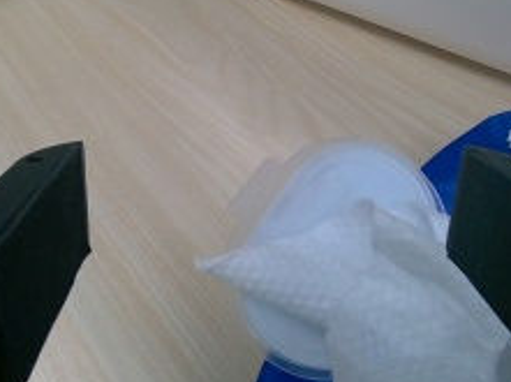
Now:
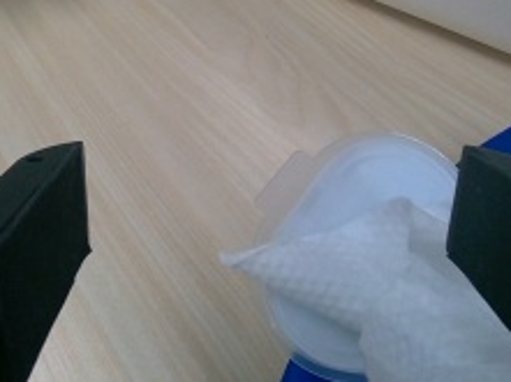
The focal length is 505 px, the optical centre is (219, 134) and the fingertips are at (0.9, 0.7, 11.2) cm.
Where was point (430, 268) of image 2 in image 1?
[394, 266]
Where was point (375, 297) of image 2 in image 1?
[342, 295]
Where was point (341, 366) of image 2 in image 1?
[316, 365]
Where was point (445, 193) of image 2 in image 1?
[409, 194]
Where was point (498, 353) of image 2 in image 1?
[459, 342]
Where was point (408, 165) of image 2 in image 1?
[373, 169]
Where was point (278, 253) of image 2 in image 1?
[250, 257]
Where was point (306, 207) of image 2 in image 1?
[277, 212]
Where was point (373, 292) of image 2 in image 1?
[340, 291]
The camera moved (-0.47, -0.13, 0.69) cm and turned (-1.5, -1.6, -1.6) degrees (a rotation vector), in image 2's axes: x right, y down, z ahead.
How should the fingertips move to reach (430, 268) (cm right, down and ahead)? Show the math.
Same point in image 1: (394, 266)
Lens distortion: small
With the camera's turn undone = (394, 266) rotated by (1.5, 1.6, 1.6) degrees = (405, 258)
Disparity in x = 405 − 430 = -25 px
Pixels from centre = 405 − 219 = 186 px
Depth = (focal length × move right − pixels from centre × move ahead) ÷ disparity = (505 × (-0.47) − 186 × 0.69) ÷ (-25) = (-237.35 − 128.34) ÷ (-25) = -365.69 ÷ (-25) = 14.6 cm
Right of the camera = (x − centre x) × depth ÷ focal length = (430 − 219) × 14.6 ÷ 505 = 6.1 cm
Down from the camera = (y − centre y) × depth ÷ focal length = (268 − 134) × 14.6 ÷ 505 = 3.9 cm
From the fingertips = (right, down, depth) − fingertips = (6.1, 3.9, 14.6) − (0.9, 0.7, 11.2) = (5.2, 3.2, 3.4) cm
Would closing now pinch that exact spot? no
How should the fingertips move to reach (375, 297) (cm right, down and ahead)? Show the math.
Same point in image 1: (342, 295)
Lens distortion: small
With the camera's turn undone = (342, 295) rotated by (1.5, 1.6, 1.6) degrees = (352, 285)
Disparity in x = 352 − 375 = -23 px
Pixels from centre = 352 − 219 = 133 px
Depth = (focal length × move right − pixels from centre × move ahead) ÷ disparity = (505 × (-0.47) − 133 × 0.69) ÷ (-23) = (-237.35 − 91.77) ÷ (-23) = -329.12 ÷ (-23) = 14.3 cm
Right of the camera = (x − centre x) × depth ÷ focal length = (375 − 219) × 14.3 ÷ 505 = 4.4 cm
Down from the camera = (y − centre y) × depth ÷ focal length = (297 − 134) × 14.3 ÷ 505 = 4.6 cm
From the fingertips = (right, down, depth) − fingertips = (4.4, 4.6, 14.3) − (0.9, 0.7, 11.2) = (3.5, 3.9, 3.1) cm
Would closing now pinch that exact spot? no
